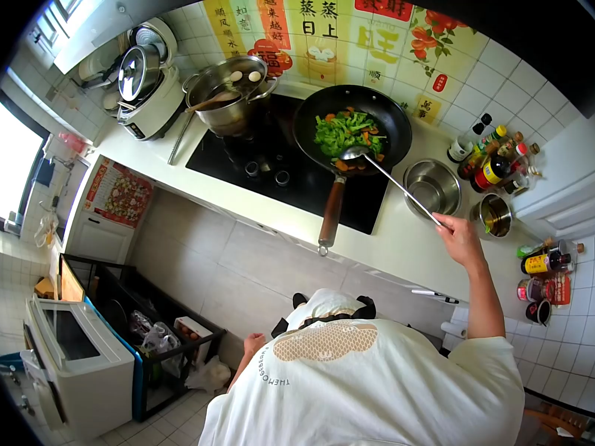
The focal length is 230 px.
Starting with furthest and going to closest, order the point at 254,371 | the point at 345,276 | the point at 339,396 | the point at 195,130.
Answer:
the point at 345,276, the point at 195,130, the point at 254,371, the point at 339,396

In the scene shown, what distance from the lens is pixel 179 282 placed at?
1.46 m

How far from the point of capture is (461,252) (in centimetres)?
31.2

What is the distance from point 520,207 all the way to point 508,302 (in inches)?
13.72

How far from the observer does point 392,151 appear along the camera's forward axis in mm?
608

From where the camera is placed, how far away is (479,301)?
28.0 centimetres

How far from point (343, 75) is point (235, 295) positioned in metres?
1.31

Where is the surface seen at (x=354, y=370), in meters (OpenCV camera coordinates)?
(0.063, 0.174, 0.222)

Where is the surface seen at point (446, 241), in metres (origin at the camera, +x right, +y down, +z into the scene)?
(0.263, 0.031, 0.343)

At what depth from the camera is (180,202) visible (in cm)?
154.2

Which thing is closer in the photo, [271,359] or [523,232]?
[271,359]

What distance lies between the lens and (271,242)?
54.48 inches

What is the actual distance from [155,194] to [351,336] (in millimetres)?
1826

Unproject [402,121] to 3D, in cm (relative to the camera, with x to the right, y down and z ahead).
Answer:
(29.1, -29.2, 55.5)

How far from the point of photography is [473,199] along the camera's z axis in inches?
23.70

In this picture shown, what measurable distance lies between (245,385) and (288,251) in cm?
110.7

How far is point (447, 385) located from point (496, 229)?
67.7 centimetres

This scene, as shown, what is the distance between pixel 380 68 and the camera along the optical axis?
54.7cm

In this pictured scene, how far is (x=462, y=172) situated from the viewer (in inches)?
24.52

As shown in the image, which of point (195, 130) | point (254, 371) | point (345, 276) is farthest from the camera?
point (345, 276)

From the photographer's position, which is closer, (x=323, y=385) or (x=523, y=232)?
(x=323, y=385)

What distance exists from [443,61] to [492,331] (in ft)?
2.14

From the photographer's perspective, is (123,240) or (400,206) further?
(123,240)
